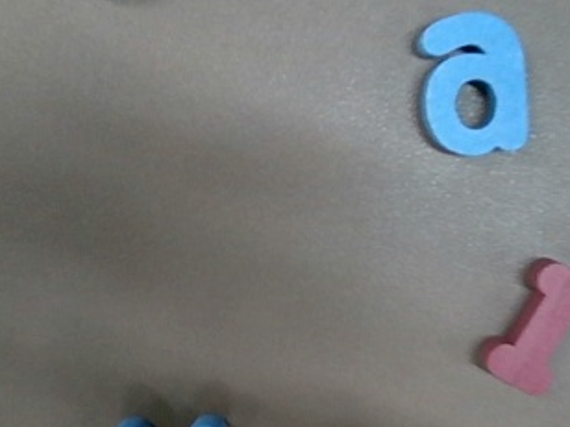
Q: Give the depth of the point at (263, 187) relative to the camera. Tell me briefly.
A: The distance between the lens and the point at (263, 187) is 179 mm.
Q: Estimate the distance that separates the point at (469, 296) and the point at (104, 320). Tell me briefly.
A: As the crow flies, the point at (469, 296) to the point at (104, 320) is 93 mm.
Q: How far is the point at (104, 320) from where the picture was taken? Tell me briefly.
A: The distance from the camera to the point at (104, 320) is 181 mm.
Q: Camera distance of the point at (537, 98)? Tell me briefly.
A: Seen from the camera, the point at (537, 98) lies at a depth of 176 mm.
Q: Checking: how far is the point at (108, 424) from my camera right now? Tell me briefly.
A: Seen from the camera, the point at (108, 424) lies at a depth of 184 mm.
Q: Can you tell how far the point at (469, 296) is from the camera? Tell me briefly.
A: The distance from the camera to the point at (469, 296) is 180 mm.
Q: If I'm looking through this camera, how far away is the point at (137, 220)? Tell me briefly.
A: From the lens, the point at (137, 220) is about 179 mm away.
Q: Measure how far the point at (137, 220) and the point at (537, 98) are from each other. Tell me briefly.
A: distance from the point at (137, 220) to the point at (537, 98) is roughly 102 mm
